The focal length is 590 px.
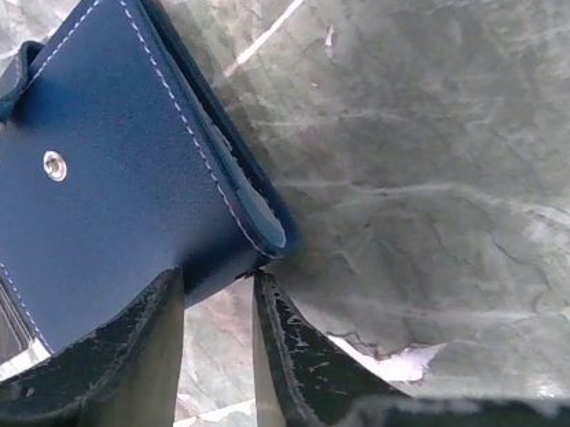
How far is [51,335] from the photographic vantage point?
0.186 meters

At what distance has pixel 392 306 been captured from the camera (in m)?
0.138

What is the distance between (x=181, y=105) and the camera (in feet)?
0.435

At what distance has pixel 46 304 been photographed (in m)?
0.182

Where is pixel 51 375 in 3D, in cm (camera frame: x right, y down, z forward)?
(-3.2, 2.2, 7.9)

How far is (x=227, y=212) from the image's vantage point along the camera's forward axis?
13.4cm

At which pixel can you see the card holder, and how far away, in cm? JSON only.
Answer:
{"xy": [117, 170], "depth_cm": 14.9}

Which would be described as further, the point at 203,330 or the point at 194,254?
the point at 203,330

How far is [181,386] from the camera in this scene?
0.187m

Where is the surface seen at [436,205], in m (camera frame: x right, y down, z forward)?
(0.031, -0.002, 0.126)

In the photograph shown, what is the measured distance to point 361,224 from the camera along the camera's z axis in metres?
0.136

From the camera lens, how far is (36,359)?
0.757 feet

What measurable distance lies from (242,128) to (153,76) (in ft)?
0.081

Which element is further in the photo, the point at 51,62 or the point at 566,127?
the point at 51,62

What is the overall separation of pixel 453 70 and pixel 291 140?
0.130 feet

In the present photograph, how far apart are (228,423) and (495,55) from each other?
0.424 ft

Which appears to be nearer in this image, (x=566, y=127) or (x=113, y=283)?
(x=566, y=127)

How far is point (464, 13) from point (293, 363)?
0.071 meters
